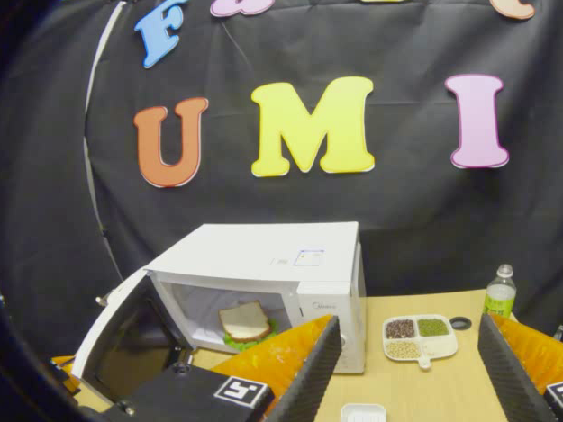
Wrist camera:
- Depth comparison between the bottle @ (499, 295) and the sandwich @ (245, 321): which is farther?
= sandwich
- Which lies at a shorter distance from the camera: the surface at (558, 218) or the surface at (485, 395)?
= surface at (485, 395)
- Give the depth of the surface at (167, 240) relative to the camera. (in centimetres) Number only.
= 101.1
